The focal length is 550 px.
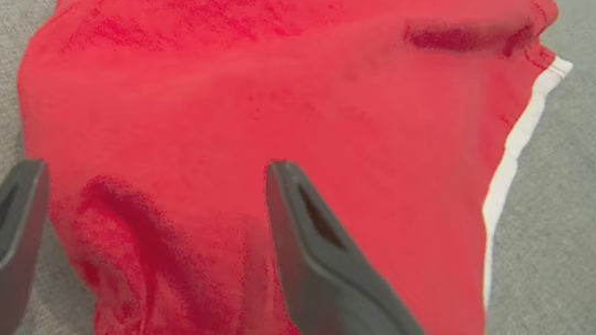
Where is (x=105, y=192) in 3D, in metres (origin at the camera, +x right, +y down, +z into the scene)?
(-0.044, 0.006, 0.122)

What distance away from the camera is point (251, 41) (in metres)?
0.179

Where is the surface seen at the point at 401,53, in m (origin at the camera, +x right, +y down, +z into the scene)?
(0.035, -0.041, 0.210)

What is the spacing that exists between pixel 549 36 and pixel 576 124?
75 mm

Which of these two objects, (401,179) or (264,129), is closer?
(264,129)

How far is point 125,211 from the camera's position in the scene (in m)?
0.123

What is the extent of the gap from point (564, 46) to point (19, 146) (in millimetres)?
320

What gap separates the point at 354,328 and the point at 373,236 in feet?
0.269

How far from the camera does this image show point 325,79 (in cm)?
17.4

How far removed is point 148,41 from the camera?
0.160 metres

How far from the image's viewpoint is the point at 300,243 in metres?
0.092

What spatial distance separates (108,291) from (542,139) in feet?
0.746

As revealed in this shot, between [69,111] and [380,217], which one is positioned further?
[380,217]

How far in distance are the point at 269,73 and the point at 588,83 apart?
0.246m

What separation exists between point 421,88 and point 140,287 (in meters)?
0.130

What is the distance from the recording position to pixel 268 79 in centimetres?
16.1

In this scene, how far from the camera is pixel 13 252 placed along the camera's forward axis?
0.076 m

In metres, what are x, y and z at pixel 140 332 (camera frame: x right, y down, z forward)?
(-0.035, 0.038, 0.119)

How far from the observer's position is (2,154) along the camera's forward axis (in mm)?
144

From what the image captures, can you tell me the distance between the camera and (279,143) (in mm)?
154
